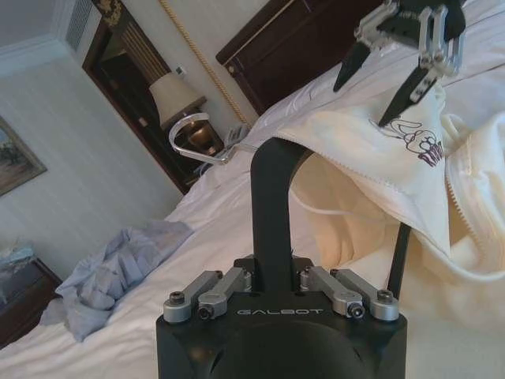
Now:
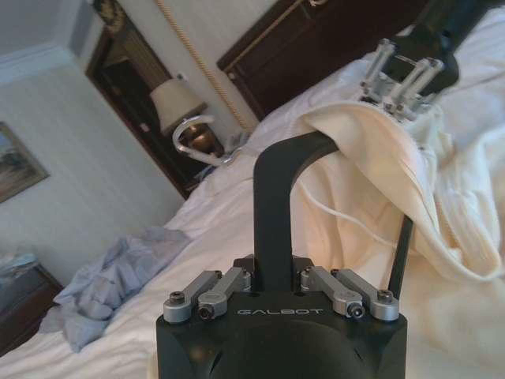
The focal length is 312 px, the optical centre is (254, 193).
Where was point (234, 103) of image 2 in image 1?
[234, 96]
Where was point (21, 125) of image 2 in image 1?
[18, 119]
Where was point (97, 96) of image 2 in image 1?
[95, 90]
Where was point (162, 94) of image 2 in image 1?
[160, 88]
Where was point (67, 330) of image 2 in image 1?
[69, 320]
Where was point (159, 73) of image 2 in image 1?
[158, 67]
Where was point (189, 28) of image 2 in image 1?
[189, 20]
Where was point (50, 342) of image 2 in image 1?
[52, 333]
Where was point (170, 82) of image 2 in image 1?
[168, 76]
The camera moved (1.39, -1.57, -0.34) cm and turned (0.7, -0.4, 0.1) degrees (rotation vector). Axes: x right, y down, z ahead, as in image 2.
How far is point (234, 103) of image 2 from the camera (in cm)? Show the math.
Match in image 1: (234, 96)
Lens distortion: small
With the camera's turn undone = (234, 96) rotated by (-0.7, 0.4, -0.1) degrees = (236, 100)
Shift in y = 100 - 103 = -3 px, too small to triangulate
Depth by eye ≈ 243.7 cm
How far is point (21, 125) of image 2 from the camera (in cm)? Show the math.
Match in image 1: (18, 119)
Lens distortion: small
With the camera's turn undone = (18, 119) rotated by (-0.7, 0.4, -0.1) degrees = (22, 124)
Shift in x = 22 - 21 = 1 px, too small to triangulate
Depth by eye ≈ 289.9 cm
